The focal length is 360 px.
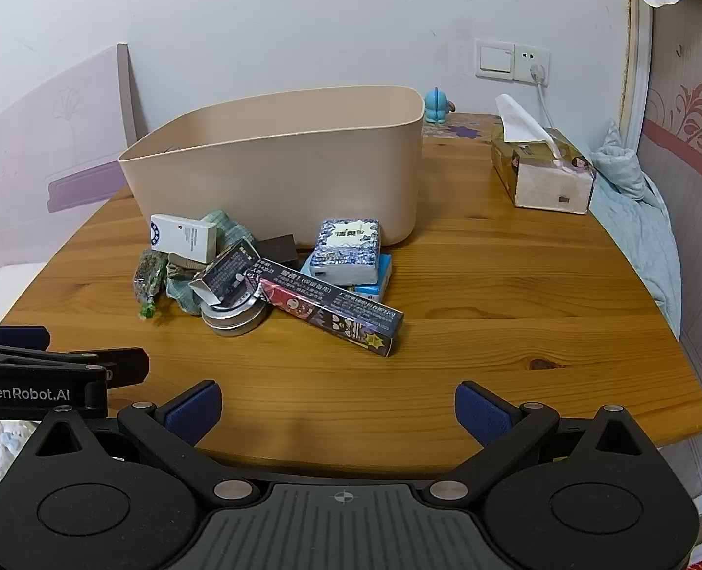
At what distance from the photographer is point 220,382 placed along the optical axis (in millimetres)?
234

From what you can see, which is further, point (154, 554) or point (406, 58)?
point (406, 58)

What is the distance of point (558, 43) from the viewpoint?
574 mm

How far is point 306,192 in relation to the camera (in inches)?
11.28

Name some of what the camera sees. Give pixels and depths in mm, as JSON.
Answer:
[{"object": "blue-and-white tissue pack", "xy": [346, 248], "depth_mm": 264}, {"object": "small blue figurine", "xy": [437, 107], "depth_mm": 627}, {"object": "flat blue pack", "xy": [371, 281], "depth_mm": 260}, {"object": "tissue box", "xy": [542, 174], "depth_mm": 348}]

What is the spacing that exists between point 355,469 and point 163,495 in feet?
0.496

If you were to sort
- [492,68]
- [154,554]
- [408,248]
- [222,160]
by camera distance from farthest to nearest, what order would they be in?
1. [492,68]
2. [408,248]
3. [222,160]
4. [154,554]

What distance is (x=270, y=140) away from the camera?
0.254 metres

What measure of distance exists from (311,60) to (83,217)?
0.721 meters

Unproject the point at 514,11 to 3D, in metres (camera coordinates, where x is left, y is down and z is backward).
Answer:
(-0.343, -0.578, -0.550)

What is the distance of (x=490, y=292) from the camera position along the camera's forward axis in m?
0.280

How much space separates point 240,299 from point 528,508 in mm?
244

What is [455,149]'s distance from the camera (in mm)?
532

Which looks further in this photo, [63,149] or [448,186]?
[63,149]

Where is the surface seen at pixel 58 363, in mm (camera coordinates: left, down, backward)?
(111, 28, -103)

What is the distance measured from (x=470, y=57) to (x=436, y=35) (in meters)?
0.085

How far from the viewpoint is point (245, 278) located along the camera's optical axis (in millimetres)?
252

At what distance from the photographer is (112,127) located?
678 mm
